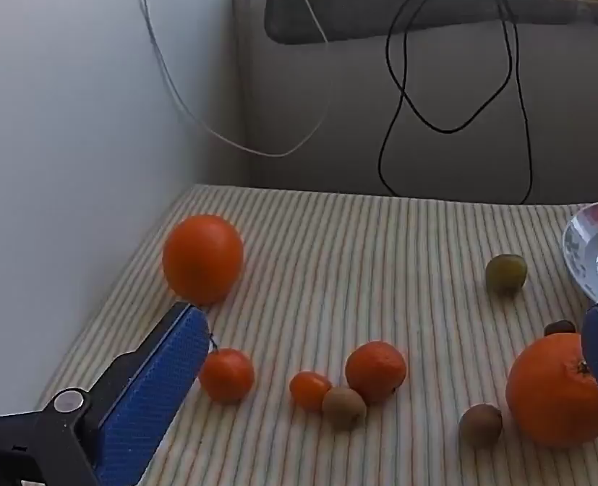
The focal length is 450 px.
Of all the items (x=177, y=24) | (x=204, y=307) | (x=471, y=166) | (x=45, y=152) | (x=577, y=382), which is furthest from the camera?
(x=471, y=166)

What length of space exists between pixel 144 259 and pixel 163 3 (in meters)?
0.251

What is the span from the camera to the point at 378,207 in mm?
430

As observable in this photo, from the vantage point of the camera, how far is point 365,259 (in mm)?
376

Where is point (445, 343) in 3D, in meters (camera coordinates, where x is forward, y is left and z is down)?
(0.298, -0.100, 0.073)

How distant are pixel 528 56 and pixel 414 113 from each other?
0.175 meters

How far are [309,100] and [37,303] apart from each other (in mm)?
446

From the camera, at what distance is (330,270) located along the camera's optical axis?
1.220 ft

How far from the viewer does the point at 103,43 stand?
0.321 meters

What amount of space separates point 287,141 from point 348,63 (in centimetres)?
15.1

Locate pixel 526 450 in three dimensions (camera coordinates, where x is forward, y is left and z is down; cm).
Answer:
(22.0, -12.6, 12.9)

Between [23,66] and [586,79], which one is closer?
[23,66]

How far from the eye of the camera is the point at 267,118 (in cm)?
63.2

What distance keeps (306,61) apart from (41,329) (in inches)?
18.08

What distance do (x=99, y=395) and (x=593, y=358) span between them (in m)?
0.111

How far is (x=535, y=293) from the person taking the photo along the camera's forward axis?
31.8 cm

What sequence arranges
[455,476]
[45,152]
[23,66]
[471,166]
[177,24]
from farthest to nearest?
[471,166] > [177,24] > [45,152] > [23,66] > [455,476]

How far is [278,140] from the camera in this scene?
2.126 feet

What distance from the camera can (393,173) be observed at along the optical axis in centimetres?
63.5

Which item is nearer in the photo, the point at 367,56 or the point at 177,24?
the point at 177,24

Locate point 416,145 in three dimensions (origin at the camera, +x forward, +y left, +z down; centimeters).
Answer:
(59.9, -16.3, -13.7)

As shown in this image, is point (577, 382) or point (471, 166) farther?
point (471, 166)

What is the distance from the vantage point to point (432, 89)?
54.3 centimetres
